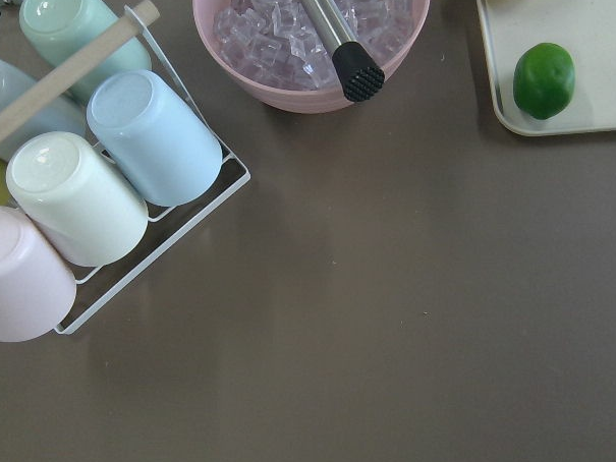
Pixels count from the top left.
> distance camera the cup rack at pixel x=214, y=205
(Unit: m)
0.452
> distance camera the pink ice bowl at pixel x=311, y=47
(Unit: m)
0.420
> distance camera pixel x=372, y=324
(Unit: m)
0.417
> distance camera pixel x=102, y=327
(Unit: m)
0.435
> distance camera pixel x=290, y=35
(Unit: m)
0.427
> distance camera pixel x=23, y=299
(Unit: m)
0.318
